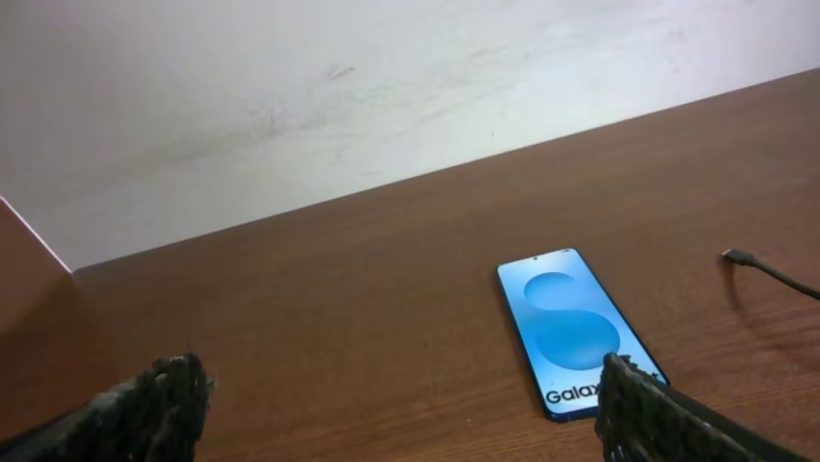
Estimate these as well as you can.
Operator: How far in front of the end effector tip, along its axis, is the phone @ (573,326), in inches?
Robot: 6.8
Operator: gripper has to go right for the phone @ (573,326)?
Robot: Yes
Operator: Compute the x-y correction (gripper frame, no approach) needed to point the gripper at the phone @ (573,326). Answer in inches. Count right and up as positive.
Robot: [4.7, -4.9]
